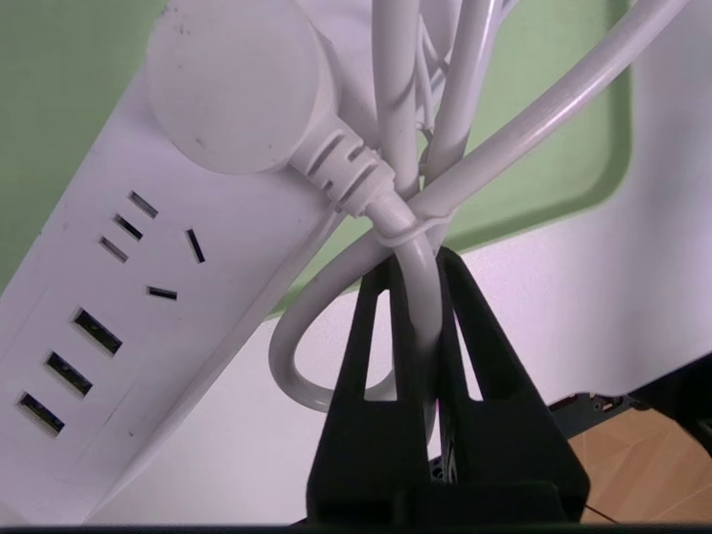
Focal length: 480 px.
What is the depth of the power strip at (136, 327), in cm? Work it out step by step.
Actual size ~ 5.8 cm
Endpoints: (24, 258), (215, 376)
Apparent size = sqrt((215 - 24)**2 + (376 - 258)**2) = 225 px
Distance from the camera = focal length * actual size / apparent size = 480 * 5.8 / 225 = 12.4 cm
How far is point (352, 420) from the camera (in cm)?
8.0
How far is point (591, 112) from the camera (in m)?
0.29
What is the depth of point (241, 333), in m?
0.13
